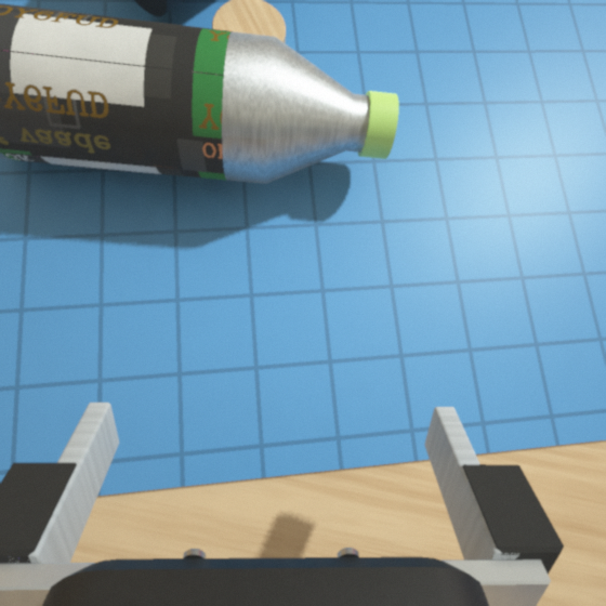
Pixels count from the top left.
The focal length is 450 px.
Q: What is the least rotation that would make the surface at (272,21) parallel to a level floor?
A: ~0°
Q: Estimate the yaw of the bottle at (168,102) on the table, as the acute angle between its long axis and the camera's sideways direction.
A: ~3°
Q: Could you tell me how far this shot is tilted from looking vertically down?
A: ~15°
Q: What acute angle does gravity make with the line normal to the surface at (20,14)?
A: ~23°
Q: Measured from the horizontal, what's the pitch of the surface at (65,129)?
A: ~62°
